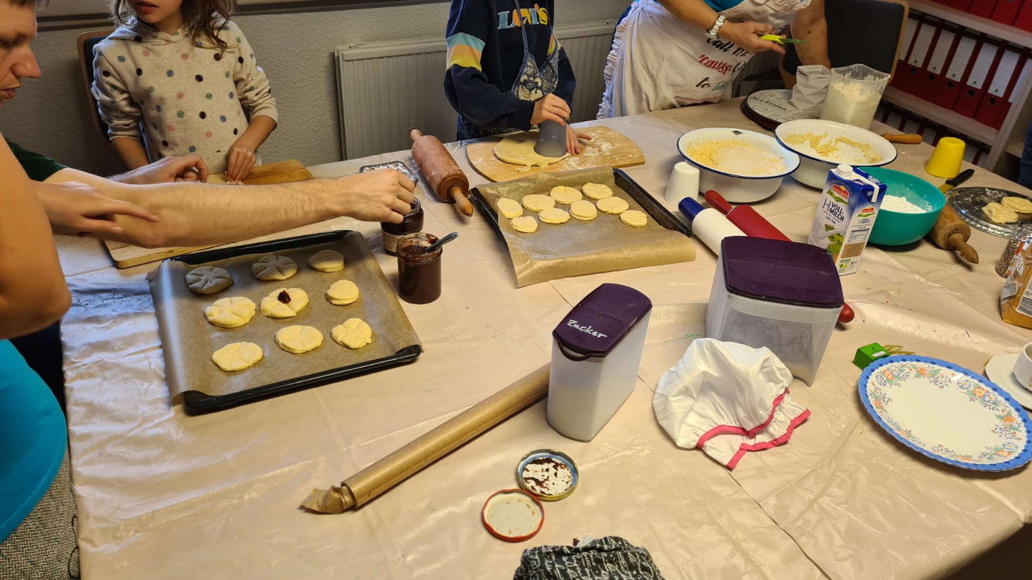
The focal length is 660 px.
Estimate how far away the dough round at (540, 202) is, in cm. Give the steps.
Endpoints: (522, 203), (555, 203)
True size ≈ 8.7 cm
Size in the image = 555 - 522 = 33 px
Distance = focal length × true size / size in the image = 660 × 8.7 / 33 = 174.0 cm
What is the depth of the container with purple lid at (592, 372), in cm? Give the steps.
Endpoints: (612, 283), (578, 441)
True size ≈ 25.6 cm
Size in the image = √((612 - 578)² + (441 - 283)²) = 162 px
Distance = focal length × true size / size in the image = 660 × 25.6 / 162 = 104.3 cm
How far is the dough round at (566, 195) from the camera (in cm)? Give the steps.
Endpoints: (549, 193), (583, 198)
True size ≈ 9.0 cm
Size in the image = √((583 - 549)² + (198 - 193)²) = 34 px
Distance = focal length × true size / size in the image = 660 × 9.0 / 34 = 174.7 cm
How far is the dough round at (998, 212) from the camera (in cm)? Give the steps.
Endpoints: (983, 206), (1016, 222)
True size ≈ 9.8 cm
Size in the image = √((1016 - 983)² + (222 - 206)²) = 37 px
Distance = focal length × true size / size in the image = 660 × 9.8 / 37 = 174.8 cm
